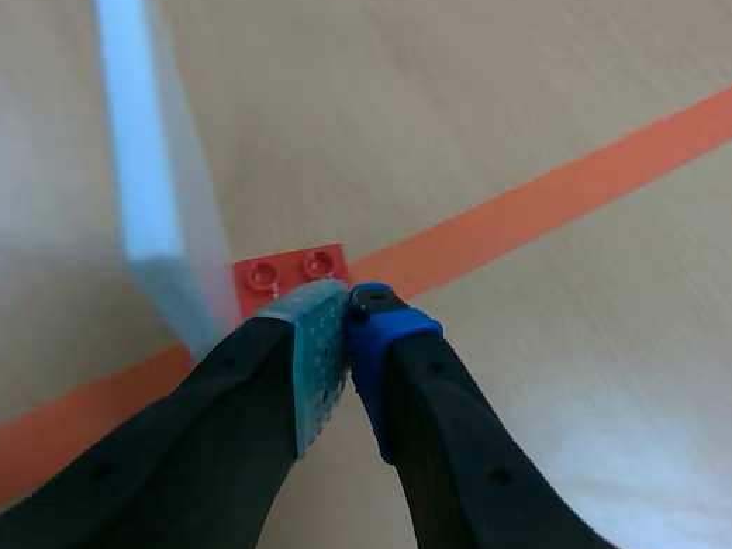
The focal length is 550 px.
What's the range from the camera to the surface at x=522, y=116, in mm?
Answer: 213
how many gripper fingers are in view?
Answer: Two
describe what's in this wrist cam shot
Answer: Two dark gripper fingers with teal and blue tips are over a small red studded brick, next to a pale blue-white upright object and an orange-red stripe on a light wood-look surface.
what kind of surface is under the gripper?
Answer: Light wood-look surface
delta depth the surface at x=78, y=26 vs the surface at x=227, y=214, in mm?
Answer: 36
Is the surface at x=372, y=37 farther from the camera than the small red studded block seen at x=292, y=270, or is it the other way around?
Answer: surface at x=372, y=37
